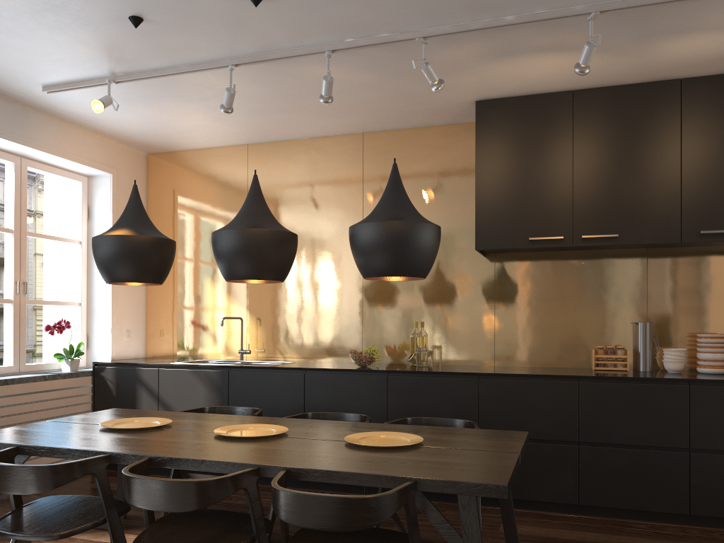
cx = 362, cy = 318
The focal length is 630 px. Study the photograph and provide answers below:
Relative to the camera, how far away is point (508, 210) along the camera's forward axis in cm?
432

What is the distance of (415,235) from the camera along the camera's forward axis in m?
2.61

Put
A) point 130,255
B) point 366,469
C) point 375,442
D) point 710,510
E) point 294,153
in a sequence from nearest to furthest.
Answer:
1. point 366,469
2. point 375,442
3. point 130,255
4. point 710,510
5. point 294,153

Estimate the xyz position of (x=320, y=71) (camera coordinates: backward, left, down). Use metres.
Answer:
(-3.92, 0.26, -1.55)

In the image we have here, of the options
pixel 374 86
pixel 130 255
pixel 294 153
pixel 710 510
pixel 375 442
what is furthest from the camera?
pixel 294 153

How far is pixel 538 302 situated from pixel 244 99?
8.54ft

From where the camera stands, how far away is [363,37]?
11.3 ft

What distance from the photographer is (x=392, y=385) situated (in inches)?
171

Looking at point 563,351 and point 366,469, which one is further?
point 563,351

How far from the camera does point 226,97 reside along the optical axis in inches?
150

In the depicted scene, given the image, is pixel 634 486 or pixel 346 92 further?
pixel 346 92

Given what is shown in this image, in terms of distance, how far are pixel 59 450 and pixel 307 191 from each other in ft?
10.6

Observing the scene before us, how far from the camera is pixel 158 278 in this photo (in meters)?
3.18

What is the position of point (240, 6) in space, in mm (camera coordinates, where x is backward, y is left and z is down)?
(-3110, 607, -1554)

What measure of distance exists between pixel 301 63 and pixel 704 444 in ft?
10.9

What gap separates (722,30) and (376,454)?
9.57 feet

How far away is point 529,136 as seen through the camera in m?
4.28

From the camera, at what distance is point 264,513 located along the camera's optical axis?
13.0ft

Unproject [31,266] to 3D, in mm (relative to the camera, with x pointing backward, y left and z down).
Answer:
(-54167, 28636, -4533)

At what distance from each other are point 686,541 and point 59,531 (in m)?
3.20

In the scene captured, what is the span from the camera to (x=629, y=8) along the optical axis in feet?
10.0

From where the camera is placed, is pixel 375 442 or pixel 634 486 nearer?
pixel 375 442

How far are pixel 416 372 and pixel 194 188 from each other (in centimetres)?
282
